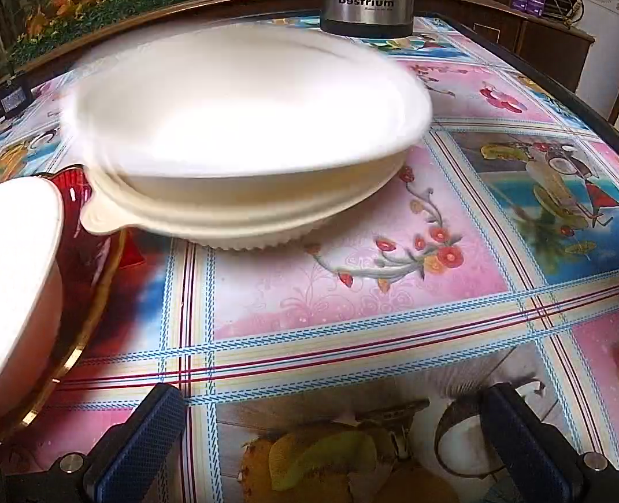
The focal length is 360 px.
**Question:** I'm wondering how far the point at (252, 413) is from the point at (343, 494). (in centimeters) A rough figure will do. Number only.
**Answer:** 4

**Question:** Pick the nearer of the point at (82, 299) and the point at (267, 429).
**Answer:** point at (267, 429)

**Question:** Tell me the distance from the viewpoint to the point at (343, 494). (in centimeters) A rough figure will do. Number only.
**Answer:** 9

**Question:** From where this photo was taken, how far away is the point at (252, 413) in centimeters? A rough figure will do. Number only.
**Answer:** 11

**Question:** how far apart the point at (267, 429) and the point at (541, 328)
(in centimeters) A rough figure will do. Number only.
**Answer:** 11

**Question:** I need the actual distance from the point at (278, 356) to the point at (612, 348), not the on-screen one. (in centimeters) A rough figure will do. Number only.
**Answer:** 14

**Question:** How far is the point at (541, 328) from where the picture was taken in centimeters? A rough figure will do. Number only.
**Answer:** 12

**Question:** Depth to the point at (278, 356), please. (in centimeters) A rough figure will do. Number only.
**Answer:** 12

